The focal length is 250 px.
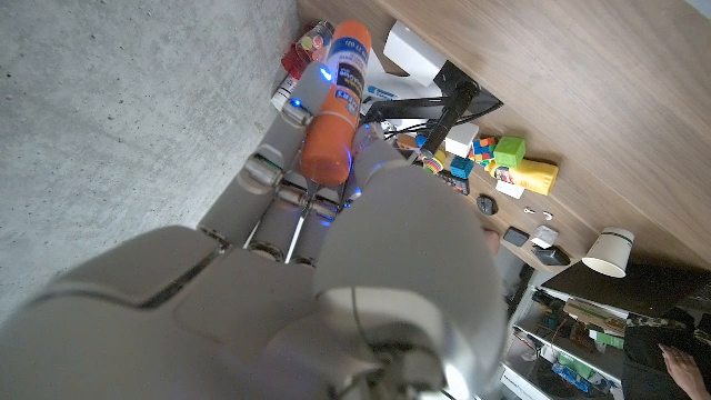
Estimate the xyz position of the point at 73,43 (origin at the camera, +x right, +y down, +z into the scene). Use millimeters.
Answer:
(-391, -212, 349)

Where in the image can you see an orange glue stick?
[331,122]

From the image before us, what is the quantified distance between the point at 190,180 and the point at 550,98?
92.9 centimetres

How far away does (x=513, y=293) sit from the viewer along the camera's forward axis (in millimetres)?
2161

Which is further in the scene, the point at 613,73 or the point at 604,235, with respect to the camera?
the point at 604,235

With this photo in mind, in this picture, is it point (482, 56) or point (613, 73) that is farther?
point (482, 56)

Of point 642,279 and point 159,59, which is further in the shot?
point 642,279

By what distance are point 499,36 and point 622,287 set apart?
75.5 cm

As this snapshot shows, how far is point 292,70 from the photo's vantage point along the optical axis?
2.623ft

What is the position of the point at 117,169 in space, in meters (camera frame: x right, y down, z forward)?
(-0.491, -0.071, 0.518)

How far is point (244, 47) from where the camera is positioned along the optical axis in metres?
0.653

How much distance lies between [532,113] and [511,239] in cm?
80.2

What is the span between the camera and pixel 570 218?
0.769 metres

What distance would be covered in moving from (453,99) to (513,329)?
2181 mm

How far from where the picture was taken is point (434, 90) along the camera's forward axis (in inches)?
26.63

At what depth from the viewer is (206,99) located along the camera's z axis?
2.084 ft

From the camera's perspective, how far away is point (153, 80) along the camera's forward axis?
482 millimetres

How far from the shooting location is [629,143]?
1.416ft
